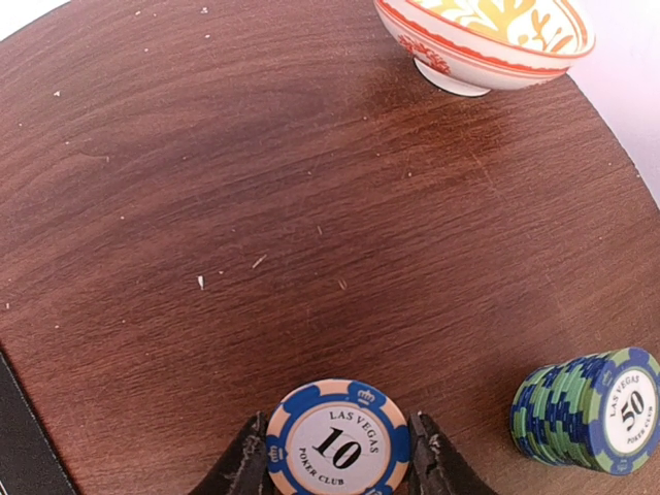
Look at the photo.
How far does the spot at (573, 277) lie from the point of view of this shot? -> Its depth is about 13.2 centimeters.
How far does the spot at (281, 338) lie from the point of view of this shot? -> Its depth is about 11.9 centimeters.
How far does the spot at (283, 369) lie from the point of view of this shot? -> Its depth is about 11.5 centimeters.
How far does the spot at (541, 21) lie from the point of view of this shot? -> Its depth is about 14.3 centimeters.
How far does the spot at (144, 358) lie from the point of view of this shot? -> Its depth is about 11.3 centimeters.
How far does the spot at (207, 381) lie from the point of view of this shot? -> Its depth is about 11.2 centimeters.
